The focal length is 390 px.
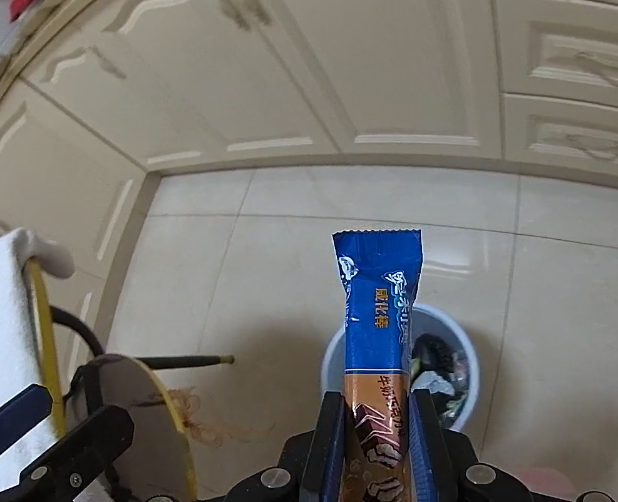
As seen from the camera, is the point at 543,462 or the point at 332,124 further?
the point at 332,124

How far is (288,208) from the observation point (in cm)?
107.4

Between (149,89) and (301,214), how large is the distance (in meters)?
0.535

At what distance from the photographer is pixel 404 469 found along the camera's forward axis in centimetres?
9.3

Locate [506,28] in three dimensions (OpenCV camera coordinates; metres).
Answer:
(0.277, -0.353, 0.463)

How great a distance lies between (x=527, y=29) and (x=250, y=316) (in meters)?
0.885

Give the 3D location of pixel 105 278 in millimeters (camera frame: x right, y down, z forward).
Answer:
(-716, 73, 1222)

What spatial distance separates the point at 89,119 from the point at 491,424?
4.541 ft

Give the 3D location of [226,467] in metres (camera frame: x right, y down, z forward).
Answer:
(-0.232, 0.541, 0.869)

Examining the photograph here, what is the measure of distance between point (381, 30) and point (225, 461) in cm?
100.8

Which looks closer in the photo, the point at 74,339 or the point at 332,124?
the point at 332,124

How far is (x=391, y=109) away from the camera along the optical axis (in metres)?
0.755

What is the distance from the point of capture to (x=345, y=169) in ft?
3.411

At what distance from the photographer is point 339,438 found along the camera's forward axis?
0.299 feet

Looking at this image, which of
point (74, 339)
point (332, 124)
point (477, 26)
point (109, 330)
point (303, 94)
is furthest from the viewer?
point (109, 330)

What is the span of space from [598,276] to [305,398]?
722mm

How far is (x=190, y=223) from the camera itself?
1.233m

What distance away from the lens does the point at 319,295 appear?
0.934m

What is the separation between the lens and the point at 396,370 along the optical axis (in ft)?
0.359

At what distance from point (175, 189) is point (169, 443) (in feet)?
3.450

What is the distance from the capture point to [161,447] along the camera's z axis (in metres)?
0.446

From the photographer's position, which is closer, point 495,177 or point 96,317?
point 495,177

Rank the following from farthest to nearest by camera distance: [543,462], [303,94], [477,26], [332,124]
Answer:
[332,124] > [303,94] > [543,462] > [477,26]
